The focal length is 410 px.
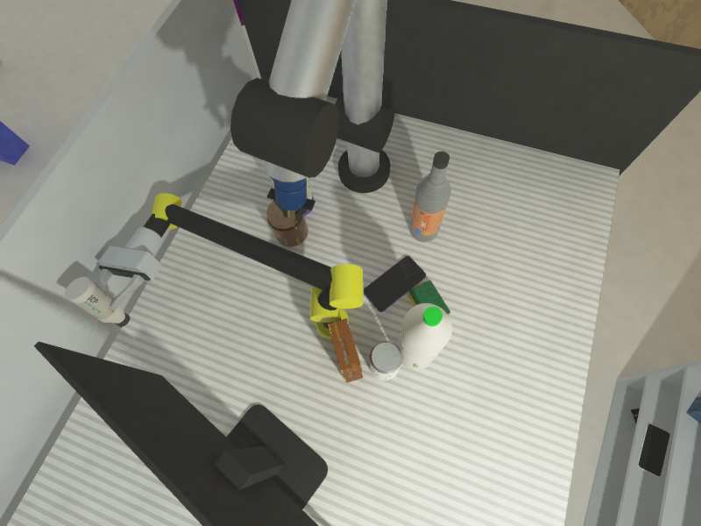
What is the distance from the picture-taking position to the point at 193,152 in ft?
3.707

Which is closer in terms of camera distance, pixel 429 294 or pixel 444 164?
pixel 444 164

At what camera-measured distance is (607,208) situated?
107.0 centimetres

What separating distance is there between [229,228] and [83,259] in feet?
1.059

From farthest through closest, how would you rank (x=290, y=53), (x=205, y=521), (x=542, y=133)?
(x=542, y=133), (x=290, y=53), (x=205, y=521)

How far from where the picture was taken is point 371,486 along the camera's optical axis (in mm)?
854

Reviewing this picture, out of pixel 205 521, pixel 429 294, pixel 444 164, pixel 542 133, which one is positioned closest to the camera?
pixel 205 521

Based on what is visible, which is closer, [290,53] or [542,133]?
[290,53]

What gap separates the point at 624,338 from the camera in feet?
5.856

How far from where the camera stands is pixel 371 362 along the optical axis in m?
0.833

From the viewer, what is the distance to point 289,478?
85.8 centimetres

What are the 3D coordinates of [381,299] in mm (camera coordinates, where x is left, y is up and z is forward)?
(-75, -88, 998)

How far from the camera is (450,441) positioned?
878 mm

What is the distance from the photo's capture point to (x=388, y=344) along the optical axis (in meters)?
0.842

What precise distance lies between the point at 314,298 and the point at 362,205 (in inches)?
14.97

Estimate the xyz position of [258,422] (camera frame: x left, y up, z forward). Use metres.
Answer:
(0.202, -0.350, 0.902)

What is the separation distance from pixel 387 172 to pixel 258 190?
0.361m

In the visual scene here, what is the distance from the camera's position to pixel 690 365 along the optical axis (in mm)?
1316

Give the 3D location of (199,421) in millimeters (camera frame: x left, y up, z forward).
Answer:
(286, -299, 781)

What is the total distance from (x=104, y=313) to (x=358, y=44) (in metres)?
0.721

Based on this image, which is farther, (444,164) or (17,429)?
(17,429)

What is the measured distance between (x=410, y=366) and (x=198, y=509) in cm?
54.0

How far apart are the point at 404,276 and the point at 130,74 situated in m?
0.743
